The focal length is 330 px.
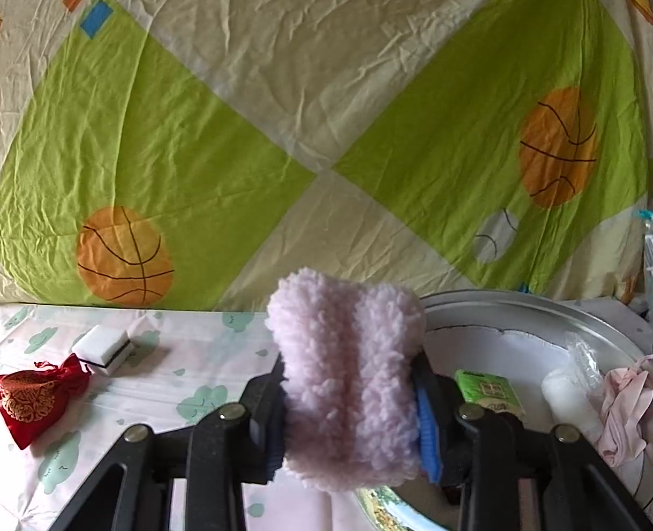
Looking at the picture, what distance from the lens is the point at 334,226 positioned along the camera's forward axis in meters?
0.36

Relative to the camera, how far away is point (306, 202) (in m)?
0.34

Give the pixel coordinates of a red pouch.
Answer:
(34, 391)

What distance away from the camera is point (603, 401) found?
180 mm

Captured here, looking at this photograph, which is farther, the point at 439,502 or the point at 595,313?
the point at 595,313

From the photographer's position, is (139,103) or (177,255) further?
(177,255)

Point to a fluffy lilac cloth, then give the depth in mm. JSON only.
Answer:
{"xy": [347, 373], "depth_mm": 93}

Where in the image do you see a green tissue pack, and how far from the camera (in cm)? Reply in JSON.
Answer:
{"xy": [489, 391], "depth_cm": 20.9}

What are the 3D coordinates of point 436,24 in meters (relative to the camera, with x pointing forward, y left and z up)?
(0.250, -0.105, 0.243)

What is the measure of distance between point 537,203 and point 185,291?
1.490 feet

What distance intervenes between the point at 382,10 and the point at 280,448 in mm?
348

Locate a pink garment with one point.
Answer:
(623, 410)

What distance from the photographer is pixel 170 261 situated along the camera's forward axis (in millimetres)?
355

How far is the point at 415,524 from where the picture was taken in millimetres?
114

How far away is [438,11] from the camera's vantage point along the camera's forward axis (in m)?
0.24

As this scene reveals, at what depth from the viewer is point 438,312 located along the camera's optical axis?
311 millimetres

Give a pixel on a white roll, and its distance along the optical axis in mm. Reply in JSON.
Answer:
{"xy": [567, 394], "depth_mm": 200}

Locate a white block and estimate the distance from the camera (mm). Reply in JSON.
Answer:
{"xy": [104, 346], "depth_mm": 284}

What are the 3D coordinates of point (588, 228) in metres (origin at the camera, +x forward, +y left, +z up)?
(0.353, -0.369, 0.054)

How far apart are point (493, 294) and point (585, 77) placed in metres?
0.31

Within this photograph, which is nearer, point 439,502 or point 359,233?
point 439,502

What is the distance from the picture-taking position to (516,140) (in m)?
0.32

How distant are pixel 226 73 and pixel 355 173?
167mm
